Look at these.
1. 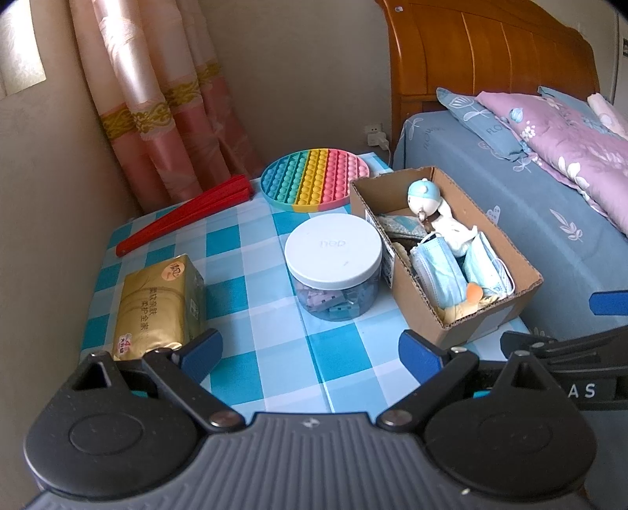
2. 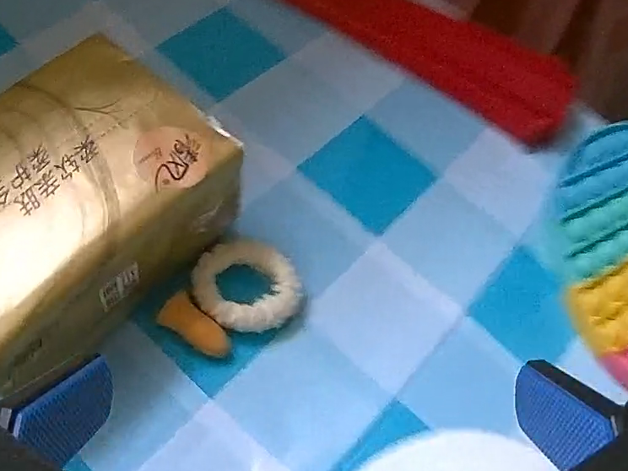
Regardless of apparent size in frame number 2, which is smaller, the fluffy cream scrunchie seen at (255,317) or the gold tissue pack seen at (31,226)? The fluffy cream scrunchie
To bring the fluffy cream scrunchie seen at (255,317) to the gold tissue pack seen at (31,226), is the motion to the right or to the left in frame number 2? Left
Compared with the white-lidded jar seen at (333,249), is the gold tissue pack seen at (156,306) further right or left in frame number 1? Left
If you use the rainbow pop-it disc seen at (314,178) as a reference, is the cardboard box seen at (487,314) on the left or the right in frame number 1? Right
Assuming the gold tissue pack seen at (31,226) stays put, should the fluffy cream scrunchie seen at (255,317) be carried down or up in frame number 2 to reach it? Up
